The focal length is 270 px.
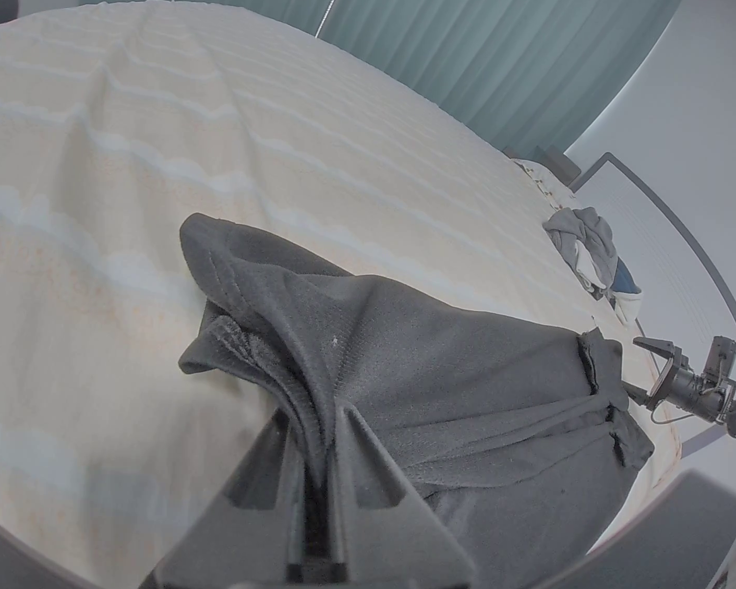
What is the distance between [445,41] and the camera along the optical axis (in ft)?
3.457

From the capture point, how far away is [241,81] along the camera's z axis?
0.218m

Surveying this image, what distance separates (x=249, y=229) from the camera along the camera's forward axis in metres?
0.114

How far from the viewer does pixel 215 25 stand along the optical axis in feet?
1.052

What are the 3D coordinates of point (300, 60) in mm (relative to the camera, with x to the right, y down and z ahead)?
(-110, -442, 391)

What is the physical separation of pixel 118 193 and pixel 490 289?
0.935ft

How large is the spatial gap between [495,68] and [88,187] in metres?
1.821

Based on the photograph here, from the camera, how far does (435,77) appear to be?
121.1 cm

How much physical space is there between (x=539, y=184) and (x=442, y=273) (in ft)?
4.462

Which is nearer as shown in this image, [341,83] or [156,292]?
[156,292]

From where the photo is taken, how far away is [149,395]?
69mm

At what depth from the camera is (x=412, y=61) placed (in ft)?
3.742

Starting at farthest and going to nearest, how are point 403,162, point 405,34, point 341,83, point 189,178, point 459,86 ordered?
point 459,86
point 405,34
point 341,83
point 403,162
point 189,178

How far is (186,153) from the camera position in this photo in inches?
4.92

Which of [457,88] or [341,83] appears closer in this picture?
[341,83]

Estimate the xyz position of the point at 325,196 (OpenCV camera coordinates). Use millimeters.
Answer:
(-29, -69, 182)

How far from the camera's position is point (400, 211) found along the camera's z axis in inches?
9.12

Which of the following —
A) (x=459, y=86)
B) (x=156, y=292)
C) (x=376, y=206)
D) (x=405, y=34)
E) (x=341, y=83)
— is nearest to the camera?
(x=156, y=292)

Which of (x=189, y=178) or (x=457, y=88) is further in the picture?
(x=457, y=88)

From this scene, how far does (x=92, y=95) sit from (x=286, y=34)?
772mm

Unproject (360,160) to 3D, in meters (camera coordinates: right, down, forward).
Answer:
(-0.004, -0.130, 0.247)

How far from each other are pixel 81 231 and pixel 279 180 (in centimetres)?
12.1

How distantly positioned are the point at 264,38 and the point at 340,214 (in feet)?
1.889
